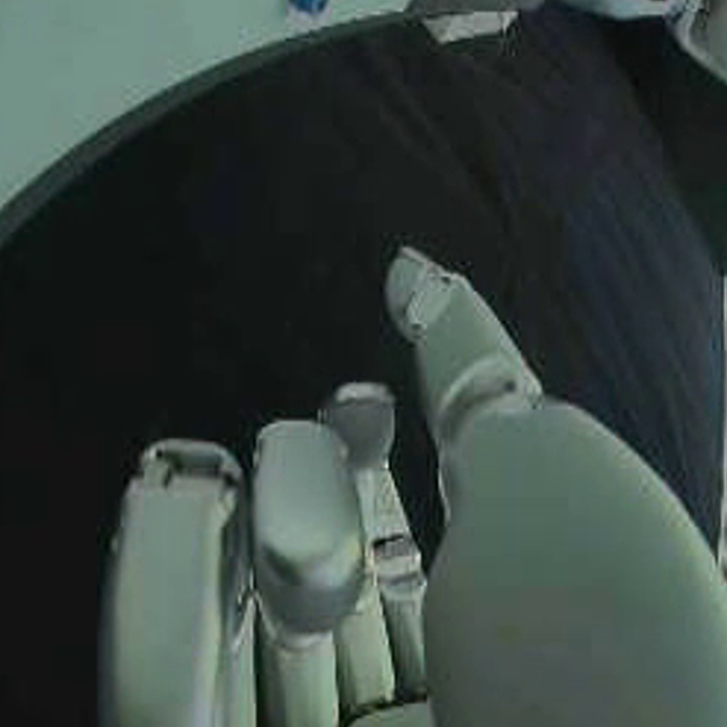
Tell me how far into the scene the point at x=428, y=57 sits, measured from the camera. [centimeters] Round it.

It's 99 centimeters away.

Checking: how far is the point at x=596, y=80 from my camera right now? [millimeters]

Looks like 1618 millimeters.

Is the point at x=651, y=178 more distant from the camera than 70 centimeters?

Yes.

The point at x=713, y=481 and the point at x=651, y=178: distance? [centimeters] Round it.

Best guess: 129 centimeters.

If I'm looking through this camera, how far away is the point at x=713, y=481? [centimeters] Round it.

126 centimeters.

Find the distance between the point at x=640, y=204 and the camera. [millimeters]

The camera is 1472 millimeters from the point at x=640, y=204.

